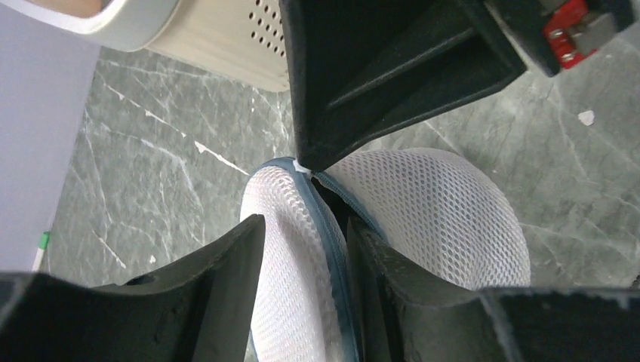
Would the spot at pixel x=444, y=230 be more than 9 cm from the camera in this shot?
Yes.

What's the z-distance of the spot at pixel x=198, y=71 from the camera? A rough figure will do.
42 cm.

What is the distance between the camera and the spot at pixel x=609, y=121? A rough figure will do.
22 cm.

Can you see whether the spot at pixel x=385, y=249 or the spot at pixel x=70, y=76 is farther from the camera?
The spot at pixel x=70, y=76.

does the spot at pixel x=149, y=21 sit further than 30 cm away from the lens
No.

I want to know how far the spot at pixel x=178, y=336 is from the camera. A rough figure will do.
6 cm.

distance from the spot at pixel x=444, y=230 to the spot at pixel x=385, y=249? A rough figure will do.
8 cm.

